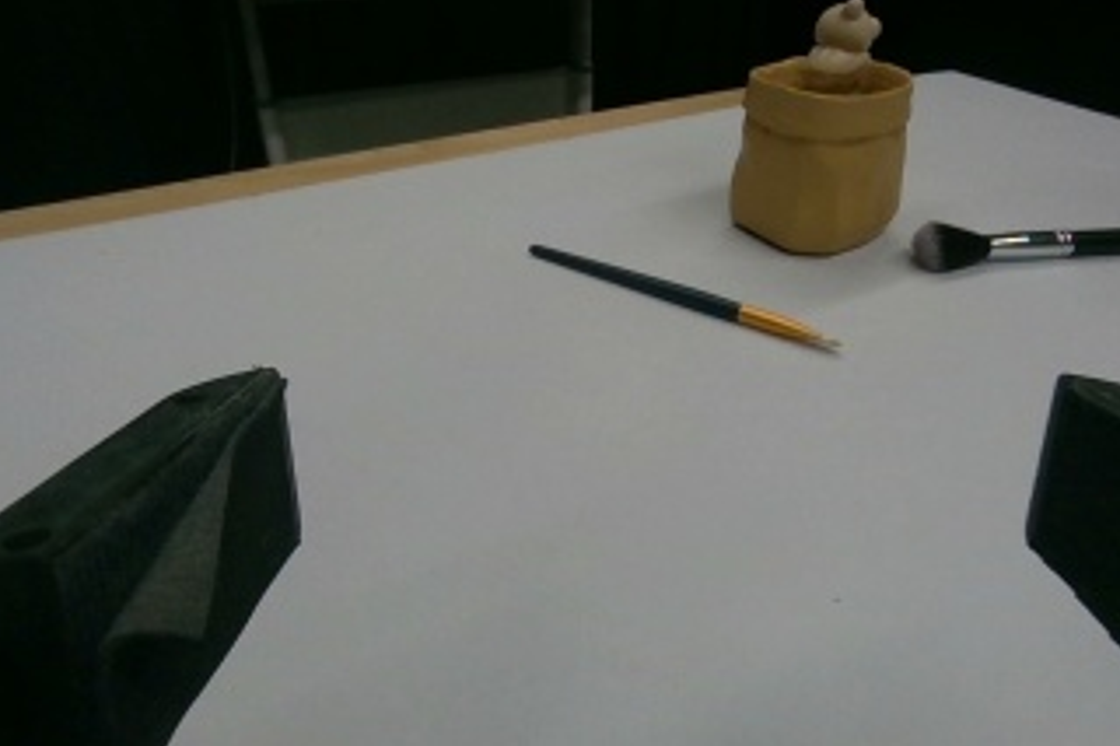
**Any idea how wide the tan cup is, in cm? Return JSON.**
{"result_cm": 7.6}

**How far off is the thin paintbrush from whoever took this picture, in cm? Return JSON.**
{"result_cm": 33.0}

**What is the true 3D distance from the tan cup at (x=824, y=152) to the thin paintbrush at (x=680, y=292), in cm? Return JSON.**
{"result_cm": 9.1}

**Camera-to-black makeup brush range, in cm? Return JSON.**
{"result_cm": 36.4}

